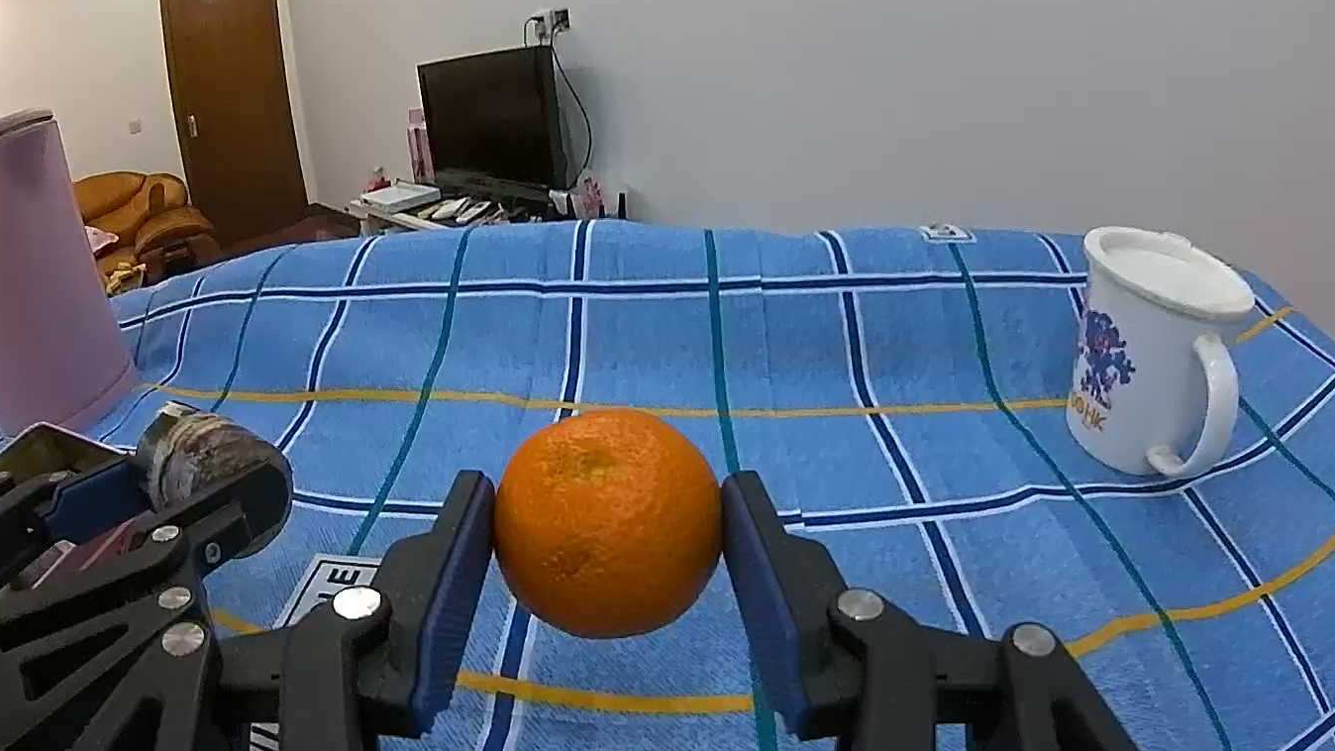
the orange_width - 4 centimetres
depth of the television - 192 centimetres
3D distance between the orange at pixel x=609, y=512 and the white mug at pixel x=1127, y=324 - 25 centimetres
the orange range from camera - 10 centimetres
